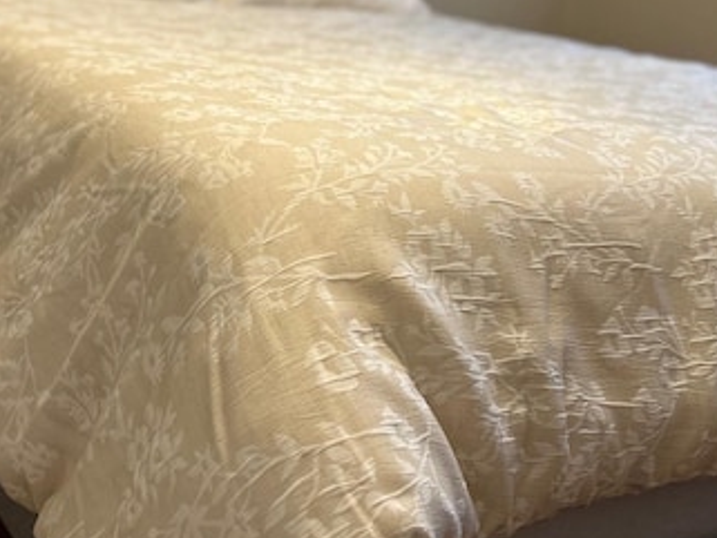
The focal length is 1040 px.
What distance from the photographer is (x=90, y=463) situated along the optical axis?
91 centimetres

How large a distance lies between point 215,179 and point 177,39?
782 mm

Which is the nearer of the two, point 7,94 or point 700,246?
point 700,246

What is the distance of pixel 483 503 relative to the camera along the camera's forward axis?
36.5 inches

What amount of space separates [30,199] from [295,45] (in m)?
0.73

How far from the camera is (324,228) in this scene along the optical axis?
0.86m

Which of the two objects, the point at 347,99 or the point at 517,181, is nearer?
the point at 517,181

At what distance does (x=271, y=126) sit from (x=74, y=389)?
12.3 inches

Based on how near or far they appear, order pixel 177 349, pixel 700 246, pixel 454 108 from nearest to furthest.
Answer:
pixel 177 349 < pixel 700 246 < pixel 454 108

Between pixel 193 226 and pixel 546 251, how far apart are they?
1.05 ft

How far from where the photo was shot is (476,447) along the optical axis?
0.90 meters

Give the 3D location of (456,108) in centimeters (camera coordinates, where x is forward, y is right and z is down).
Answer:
(126, 12, -20)

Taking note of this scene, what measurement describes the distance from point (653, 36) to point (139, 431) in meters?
2.81

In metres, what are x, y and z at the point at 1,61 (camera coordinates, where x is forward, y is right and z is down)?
(1.35, -0.48, -0.28)

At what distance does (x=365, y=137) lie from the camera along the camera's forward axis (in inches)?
40.1

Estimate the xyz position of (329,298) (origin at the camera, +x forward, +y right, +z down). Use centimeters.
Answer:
(83, -2, 2)

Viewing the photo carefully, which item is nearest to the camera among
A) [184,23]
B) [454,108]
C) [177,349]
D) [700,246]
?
[177,349]

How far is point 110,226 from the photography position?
97 cm

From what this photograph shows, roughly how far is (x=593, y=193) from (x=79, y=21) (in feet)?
3.32

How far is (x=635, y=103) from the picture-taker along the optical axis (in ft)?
4.93

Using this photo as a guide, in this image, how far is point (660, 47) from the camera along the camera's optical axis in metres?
3.28

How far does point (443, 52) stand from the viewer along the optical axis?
1.93m

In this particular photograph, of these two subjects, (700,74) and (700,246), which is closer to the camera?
(700,246)
